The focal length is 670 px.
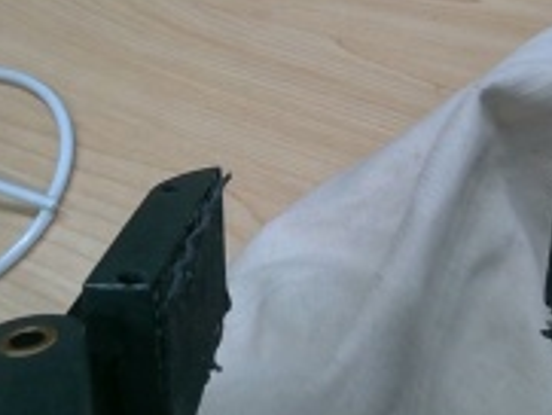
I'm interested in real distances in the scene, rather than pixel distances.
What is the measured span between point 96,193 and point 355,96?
4.74 inches

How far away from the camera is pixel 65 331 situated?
7.0 centimetres

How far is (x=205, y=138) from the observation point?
29.5 cm

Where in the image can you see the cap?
(541, 312)

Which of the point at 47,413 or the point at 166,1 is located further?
the point at 166,1

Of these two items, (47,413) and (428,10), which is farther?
(428,10)

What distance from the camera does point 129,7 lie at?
0.354 meters

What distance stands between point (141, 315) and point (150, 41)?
0.285 meters

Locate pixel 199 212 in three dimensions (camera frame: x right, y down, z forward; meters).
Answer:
(-0.010, 0.001, 0.091)

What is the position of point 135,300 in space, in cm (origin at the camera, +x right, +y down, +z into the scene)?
(-1.5, 1.0, 7.2)

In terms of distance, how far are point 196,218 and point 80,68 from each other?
0.876 ft

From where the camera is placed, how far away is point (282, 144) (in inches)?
11.32

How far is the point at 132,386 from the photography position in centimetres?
7.5

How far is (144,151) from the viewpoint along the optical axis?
0.973ft

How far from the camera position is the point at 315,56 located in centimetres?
31.5

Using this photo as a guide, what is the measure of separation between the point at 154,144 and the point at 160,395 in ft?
0.761

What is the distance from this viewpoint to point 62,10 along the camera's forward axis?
0.361 meters
